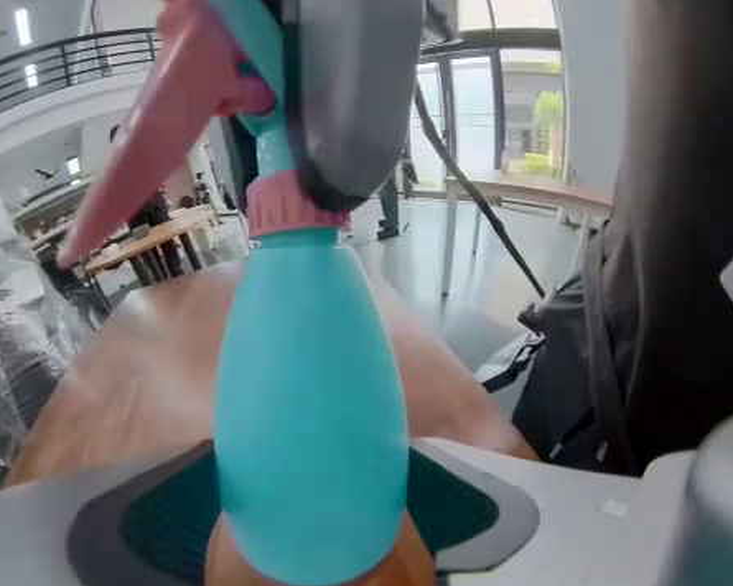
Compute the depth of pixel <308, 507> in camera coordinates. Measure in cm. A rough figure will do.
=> The camera is 6 cm from pixel <308, 507>.
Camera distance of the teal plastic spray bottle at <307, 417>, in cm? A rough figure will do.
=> It's about 7 cm away.
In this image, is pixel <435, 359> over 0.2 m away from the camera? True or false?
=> True.
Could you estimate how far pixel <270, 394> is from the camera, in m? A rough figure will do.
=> Estimated at 0.07 m.
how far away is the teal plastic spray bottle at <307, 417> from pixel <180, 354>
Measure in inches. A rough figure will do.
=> That's roughly 12 in.
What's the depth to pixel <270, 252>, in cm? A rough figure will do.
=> That's 7 cm.
